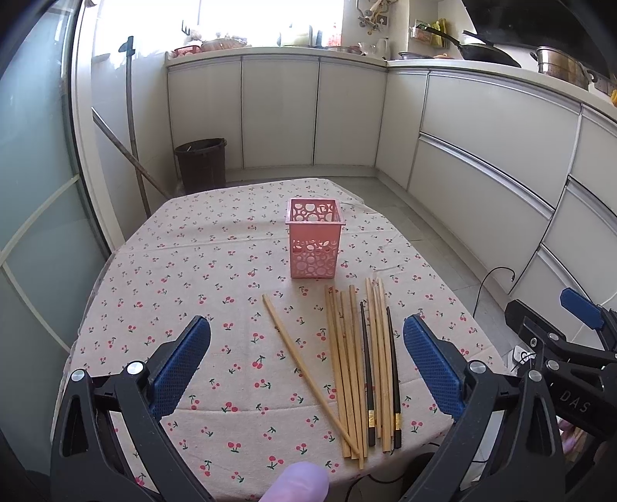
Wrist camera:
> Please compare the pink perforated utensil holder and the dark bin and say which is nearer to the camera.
the pink perforated utensil holder
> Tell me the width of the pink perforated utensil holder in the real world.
6.8 cm
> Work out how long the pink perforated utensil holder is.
12.1 cm
